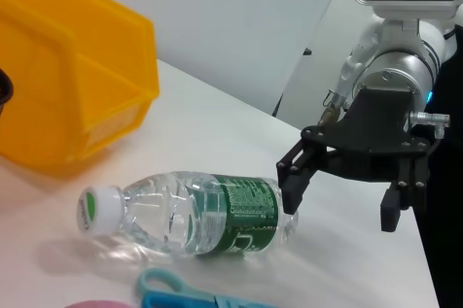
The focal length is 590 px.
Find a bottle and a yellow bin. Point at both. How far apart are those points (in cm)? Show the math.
Bottle: pixel (181, 213), depth ≈ 42.2 cm
Yellow bin: pixel (69, 98), depth ≈ 42.9 cm
Offset across the image ≈ 11.5 cm
Depth offset = 42.9 - 42.2 = 0.7 cm
Straight-line distance = √(offset across the image² + depth offset²) = √(11.5² + 0.7²) = 11.5 cm
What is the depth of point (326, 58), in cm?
266.9
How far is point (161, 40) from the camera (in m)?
0.896
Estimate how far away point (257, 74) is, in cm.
90.3
